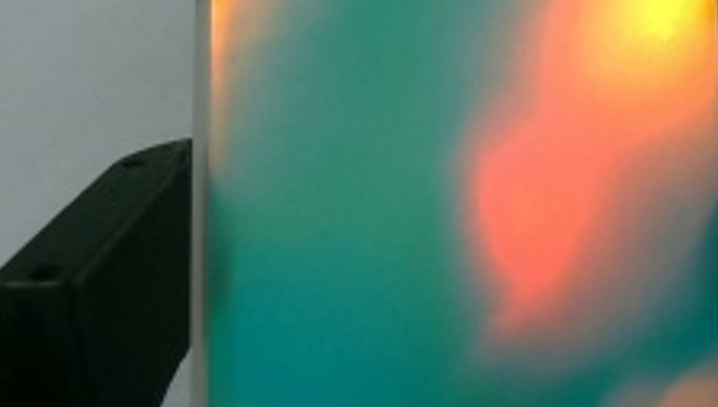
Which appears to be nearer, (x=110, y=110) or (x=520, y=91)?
(x=520, y=91)

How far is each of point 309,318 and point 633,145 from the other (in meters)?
0.042

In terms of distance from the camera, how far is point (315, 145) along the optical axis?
8.1 centimetres

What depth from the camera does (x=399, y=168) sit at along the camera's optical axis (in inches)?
3.17

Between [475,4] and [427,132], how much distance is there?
1.6cm

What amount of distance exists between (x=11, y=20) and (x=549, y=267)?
260mm

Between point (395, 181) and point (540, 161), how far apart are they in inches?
0.66

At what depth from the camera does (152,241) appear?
80 millimetres

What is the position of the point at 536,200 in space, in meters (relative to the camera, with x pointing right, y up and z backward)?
(0.021, 0.000, -0.080)

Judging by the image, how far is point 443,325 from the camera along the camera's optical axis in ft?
0.265

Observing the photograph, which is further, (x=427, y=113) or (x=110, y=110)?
(x=110, y=110)

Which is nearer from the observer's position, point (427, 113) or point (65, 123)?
point (427, 113)

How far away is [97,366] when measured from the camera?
0.071m

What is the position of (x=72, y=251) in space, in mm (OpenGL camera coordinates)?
(-28, -5, -72)

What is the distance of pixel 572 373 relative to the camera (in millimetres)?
80

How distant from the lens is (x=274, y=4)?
81 mm

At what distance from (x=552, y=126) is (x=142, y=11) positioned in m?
0.222

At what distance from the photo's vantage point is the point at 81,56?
258mm

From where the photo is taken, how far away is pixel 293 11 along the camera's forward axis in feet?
0.264

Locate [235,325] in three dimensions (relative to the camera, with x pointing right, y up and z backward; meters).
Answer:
(-0.014, -0.014, -0.082)
